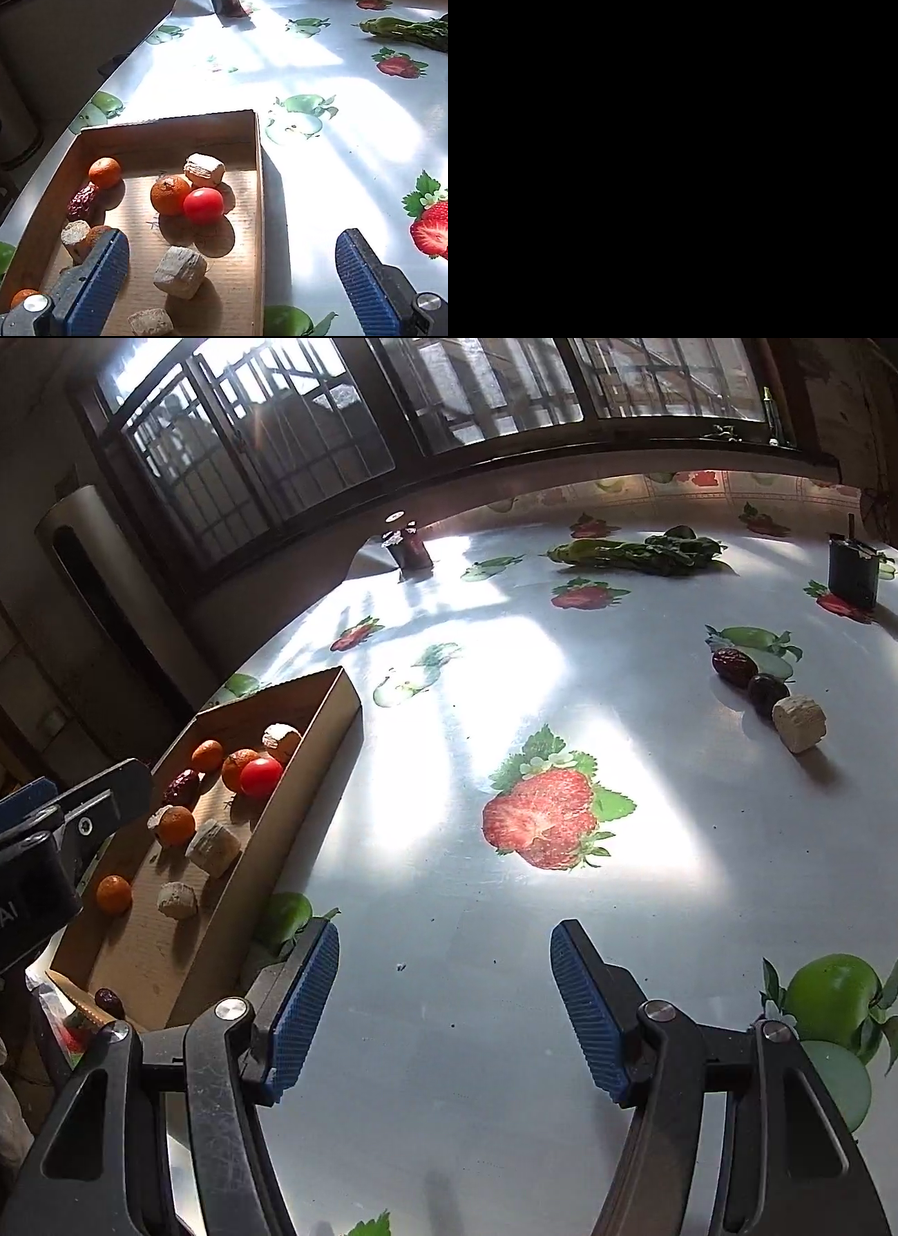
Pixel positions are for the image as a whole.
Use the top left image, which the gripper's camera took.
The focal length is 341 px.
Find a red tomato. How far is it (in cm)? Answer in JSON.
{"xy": [204, 205], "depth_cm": 26.3}
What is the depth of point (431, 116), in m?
0.322
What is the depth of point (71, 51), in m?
1.624
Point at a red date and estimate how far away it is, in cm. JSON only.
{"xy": [82, 200], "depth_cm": 28.6}
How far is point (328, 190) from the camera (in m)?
0.281
